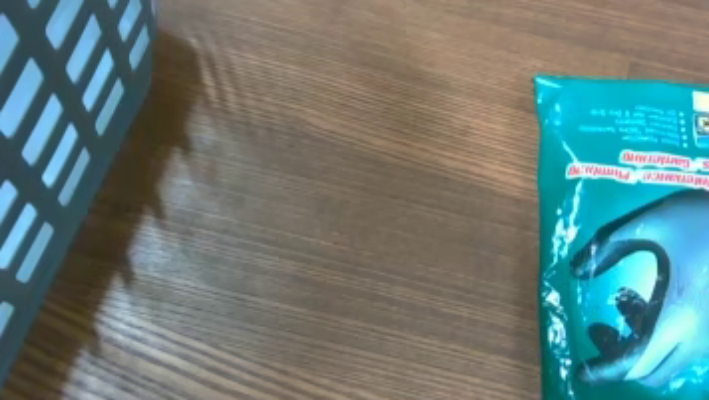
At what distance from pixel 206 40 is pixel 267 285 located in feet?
0.484

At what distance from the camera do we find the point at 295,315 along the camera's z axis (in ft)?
1.014

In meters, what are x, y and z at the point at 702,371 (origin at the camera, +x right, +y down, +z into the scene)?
(0.157, 0.077, 0.287)

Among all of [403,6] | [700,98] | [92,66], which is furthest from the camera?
[403,6]

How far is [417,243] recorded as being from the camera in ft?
1.066

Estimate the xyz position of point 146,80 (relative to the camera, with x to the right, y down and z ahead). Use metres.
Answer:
(-0.105, -0.060, 0.328)

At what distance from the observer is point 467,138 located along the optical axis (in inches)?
13.73

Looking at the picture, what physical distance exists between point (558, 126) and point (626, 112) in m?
0.035

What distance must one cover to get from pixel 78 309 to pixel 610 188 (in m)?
0.265

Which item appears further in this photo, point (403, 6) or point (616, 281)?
point (403, 6)

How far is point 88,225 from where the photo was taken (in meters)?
0.323

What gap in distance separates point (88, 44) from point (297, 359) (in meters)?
0.163

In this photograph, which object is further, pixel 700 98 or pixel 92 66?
pixel 700 98

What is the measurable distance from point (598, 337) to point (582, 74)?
0.499 ft

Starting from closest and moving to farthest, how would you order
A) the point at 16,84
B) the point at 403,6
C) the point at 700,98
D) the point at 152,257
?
the point at 16,84
the point at 152,257
the point at 700,98
the point at 403,6

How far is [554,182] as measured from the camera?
0.323 m

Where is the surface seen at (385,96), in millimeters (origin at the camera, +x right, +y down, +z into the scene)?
(17, -56, 357)

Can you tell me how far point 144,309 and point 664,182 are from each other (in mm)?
260

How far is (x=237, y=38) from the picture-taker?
36.9 cm

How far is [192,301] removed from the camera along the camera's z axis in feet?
1.018

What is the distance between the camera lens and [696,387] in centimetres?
28.5

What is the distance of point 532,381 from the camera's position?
0.300 meters

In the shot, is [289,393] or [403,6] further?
[403,6]
